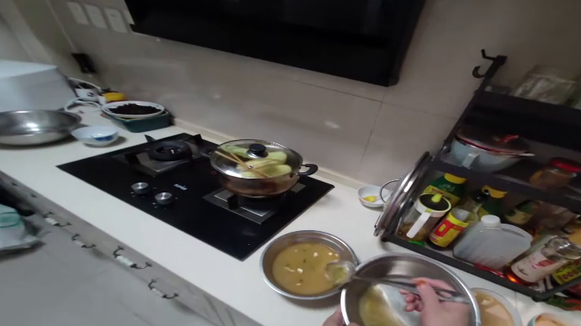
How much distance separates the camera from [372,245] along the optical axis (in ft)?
2.094

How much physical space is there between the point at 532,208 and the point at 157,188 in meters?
1.038

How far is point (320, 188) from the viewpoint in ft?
2.875

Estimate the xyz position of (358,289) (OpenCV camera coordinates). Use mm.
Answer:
(145, 358, 478)

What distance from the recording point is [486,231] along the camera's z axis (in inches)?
19.16

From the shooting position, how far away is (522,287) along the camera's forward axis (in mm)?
471

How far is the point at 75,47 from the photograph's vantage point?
1.357 meters

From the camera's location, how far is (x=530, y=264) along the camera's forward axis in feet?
1.460

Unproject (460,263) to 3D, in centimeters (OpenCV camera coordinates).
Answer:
(44.5, 34.7, 55.1)

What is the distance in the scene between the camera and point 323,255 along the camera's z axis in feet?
1.889

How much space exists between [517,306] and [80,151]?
144.8 cm

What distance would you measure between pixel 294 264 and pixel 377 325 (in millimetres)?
236

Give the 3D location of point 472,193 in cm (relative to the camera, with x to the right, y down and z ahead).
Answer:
(51.2, 11.2, 61.5)

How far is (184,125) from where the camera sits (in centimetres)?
133.4

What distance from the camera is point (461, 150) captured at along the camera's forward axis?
0.479 m

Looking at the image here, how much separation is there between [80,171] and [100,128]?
0.903 ft

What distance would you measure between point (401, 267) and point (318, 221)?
305 millimetres
